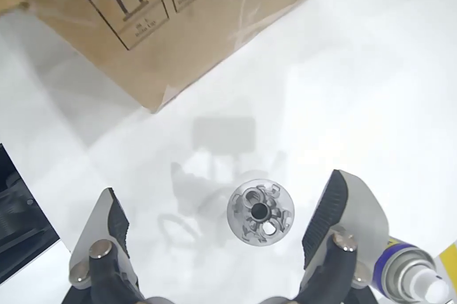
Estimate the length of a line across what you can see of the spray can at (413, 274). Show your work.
Actual span ≈ 4.2 cm
Opposite edges: (398, 303), (426, 252)
Span in the image = √((426 - 398)² + (303 - 252)²) = 58 px
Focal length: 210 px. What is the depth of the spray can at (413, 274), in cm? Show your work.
Distance from the camera = focal length · actual span / span in the image = 210 · 4.2 / 58 = 15.2 cm
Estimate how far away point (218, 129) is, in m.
0.24
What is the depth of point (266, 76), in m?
0.24
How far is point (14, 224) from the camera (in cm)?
54.3
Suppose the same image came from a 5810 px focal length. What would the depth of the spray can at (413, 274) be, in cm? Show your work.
Distance from the camera = focal length · actual span / span in the image = 5810 · 4.2 / 58 = 420.7 cm
